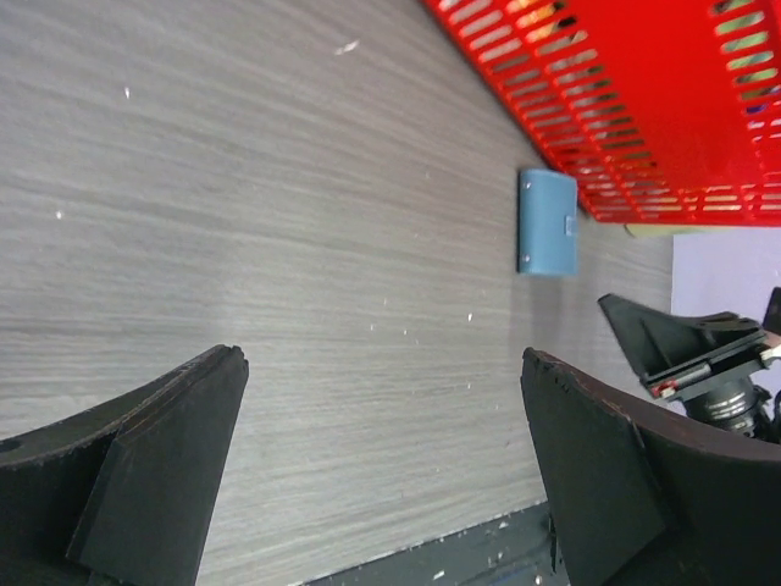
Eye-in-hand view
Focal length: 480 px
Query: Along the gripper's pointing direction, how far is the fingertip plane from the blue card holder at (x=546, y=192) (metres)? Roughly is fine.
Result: 0.30
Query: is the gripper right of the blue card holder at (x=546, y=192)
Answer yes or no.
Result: No
